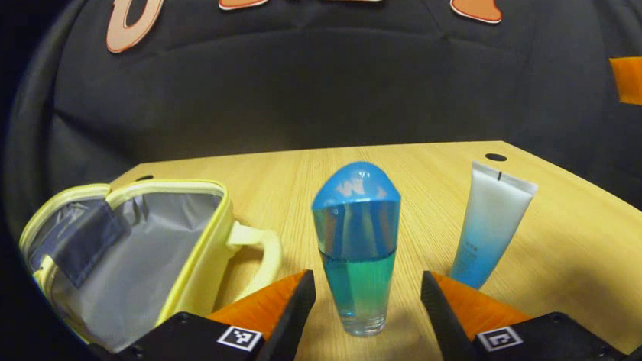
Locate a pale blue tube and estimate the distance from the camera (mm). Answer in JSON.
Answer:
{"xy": [489, 224], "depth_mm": 130}

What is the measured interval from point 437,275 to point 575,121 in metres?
0.965

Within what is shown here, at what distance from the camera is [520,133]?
0.574m

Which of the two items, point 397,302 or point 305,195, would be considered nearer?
point 397,302

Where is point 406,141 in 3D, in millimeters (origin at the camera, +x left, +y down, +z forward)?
(-225, -118, 614)

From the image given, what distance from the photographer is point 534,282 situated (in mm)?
154

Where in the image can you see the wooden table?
[584, 250]

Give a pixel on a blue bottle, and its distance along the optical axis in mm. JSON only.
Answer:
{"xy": [356, 235], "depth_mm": 95}

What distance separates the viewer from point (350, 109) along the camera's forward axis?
0.564 metres

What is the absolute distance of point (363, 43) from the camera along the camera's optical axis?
46.3 centimetres

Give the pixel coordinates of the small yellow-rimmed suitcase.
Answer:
[133, 250]

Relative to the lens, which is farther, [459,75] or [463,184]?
[459,75]

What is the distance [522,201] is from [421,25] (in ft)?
1.765

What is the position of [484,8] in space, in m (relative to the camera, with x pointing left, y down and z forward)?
(-0.384, -0.507, 0.362)

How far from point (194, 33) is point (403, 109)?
0.579 metres

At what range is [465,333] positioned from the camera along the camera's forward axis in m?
0.066

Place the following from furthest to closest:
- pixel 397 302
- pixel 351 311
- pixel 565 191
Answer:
pixel 565 191 → pixel 397 302 → pixel 351 311

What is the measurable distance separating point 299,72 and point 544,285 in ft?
1.997

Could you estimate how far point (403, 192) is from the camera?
368 mm

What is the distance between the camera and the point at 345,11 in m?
0.416

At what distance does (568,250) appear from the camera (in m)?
0.169
